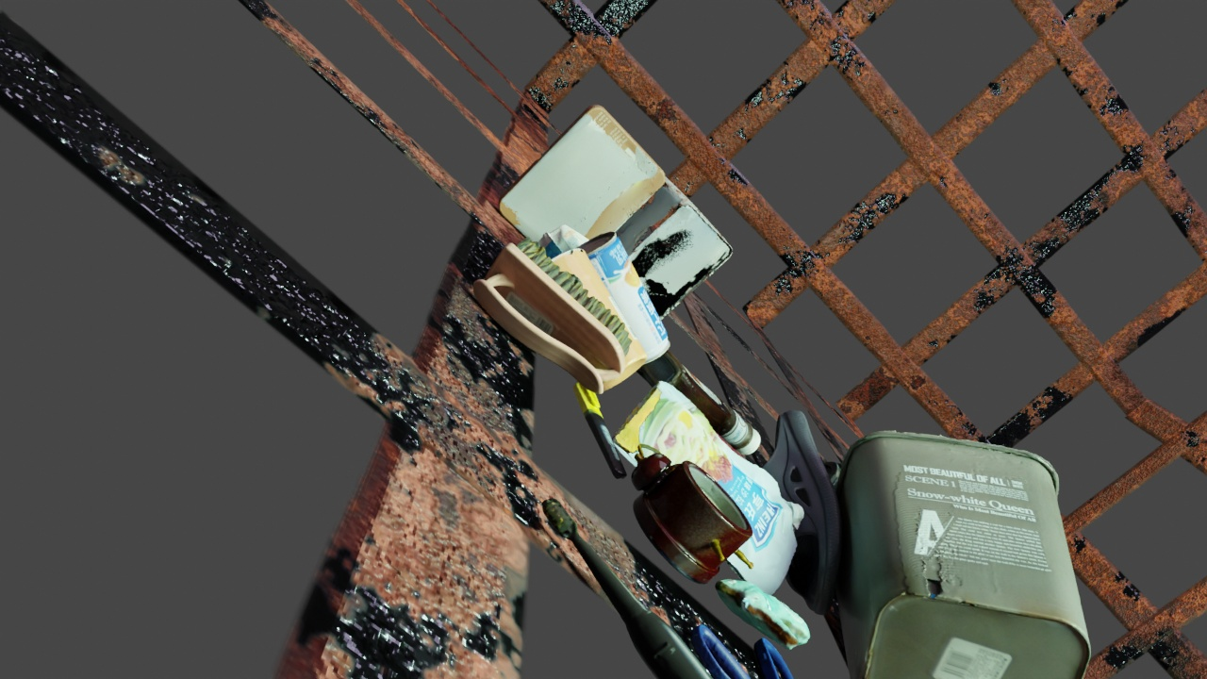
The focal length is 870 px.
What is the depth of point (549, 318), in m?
0.713
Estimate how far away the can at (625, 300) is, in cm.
89.5
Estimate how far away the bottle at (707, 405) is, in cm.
104.8
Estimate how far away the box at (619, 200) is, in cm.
108.8
